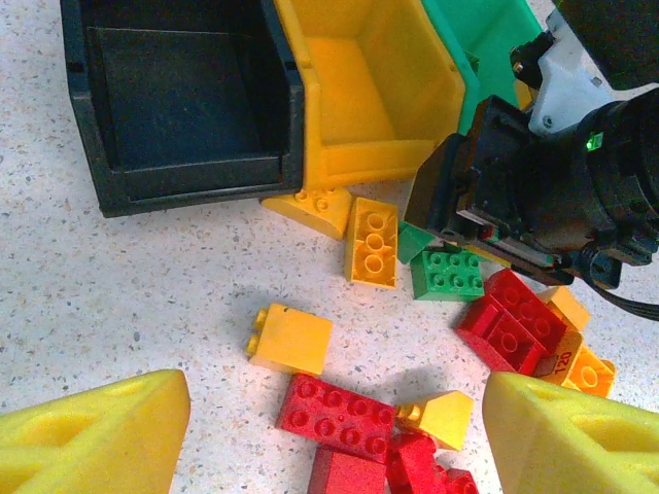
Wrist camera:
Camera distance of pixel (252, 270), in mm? 266
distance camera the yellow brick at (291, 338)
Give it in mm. 225
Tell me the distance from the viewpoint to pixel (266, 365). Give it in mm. 236
